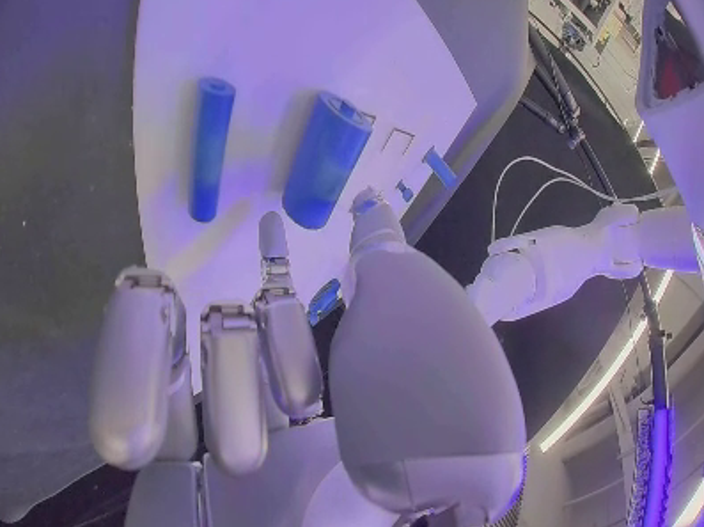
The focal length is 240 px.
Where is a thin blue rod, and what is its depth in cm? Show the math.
Pixel: (211, 146)
Endpoints: (203, 222), (217, 78)
Span in pixels = √((217 − 203)² + (222 − 78)²) = 145 px
True span ≈ 5.1 cm
Distance = focal length × true span ÷ span in pixels = 240 × 5.1 ÷ 145 = 8.4 cm
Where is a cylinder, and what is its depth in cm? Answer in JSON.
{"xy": [334, 157], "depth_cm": 11.2}
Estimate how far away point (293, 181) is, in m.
0.128
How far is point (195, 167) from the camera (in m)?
0.084
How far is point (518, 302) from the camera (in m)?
0.298
